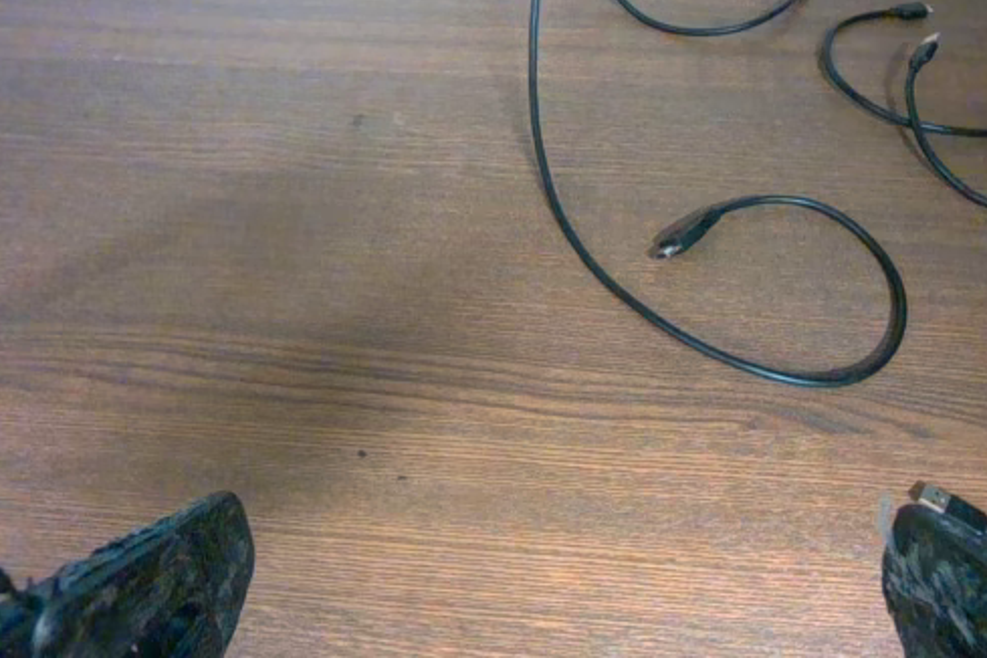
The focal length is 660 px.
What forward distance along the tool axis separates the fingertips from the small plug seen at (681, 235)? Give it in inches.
approx. 12.5 inches
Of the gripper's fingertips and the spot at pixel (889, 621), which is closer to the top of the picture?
the gripper's fingertips
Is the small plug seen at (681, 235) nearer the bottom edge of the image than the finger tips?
no
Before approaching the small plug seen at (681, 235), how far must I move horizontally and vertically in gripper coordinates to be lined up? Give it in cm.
6.5 centimetres right and 6.7 centimetres down
